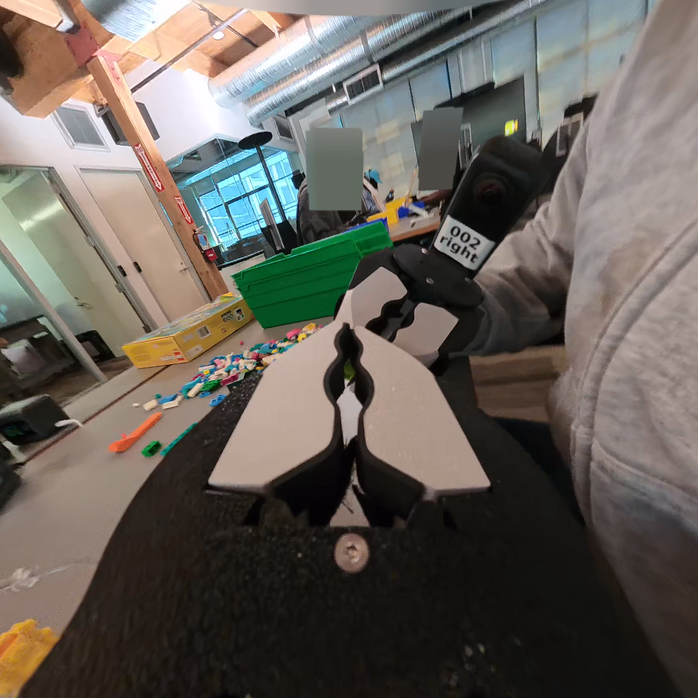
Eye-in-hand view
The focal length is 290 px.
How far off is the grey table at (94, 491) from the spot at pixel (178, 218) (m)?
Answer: 3.848 m
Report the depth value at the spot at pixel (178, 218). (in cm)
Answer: 334.1 cm
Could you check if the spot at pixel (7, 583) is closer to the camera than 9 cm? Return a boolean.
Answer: false
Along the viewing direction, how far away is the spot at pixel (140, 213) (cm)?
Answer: 435.4 cm
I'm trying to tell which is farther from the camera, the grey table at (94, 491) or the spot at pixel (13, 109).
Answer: the spot at pixel (13, 109)
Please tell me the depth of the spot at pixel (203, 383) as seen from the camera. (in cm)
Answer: 44.4 cm
